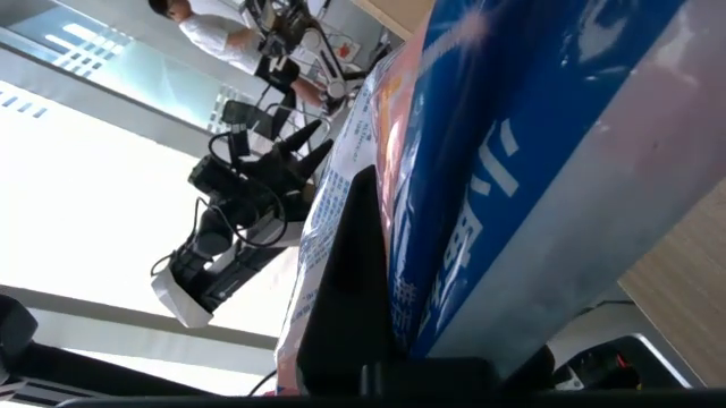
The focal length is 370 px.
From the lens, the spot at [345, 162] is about 13.4 centimeters away.
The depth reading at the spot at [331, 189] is 13.9 centimeters.
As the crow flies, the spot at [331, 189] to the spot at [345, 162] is 1.2 centimeters.
